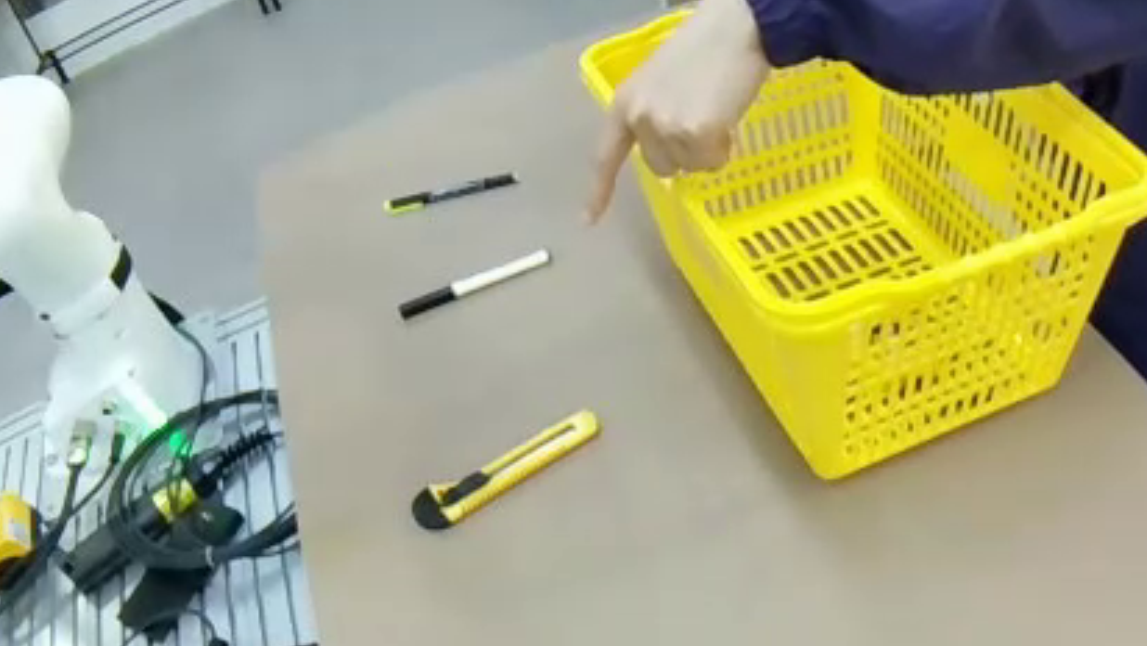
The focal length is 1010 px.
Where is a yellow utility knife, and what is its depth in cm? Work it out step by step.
Position in the image: (446, 502)
Opposite edges: (417, 517), (597, 429)
Size in the image = √((597 − 417)² + (517 − 429)²) = 200 px
Physical size ≈ 14.1 cm
Distance from the camera = focal length × physical size ÷ size in the image = 1010 × 14.1 ÷ 200 = 71.2 cm
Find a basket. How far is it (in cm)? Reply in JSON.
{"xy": [847, 299], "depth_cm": 48.5}
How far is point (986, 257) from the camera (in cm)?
49.7
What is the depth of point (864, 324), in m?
0.503
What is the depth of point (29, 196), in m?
0.740
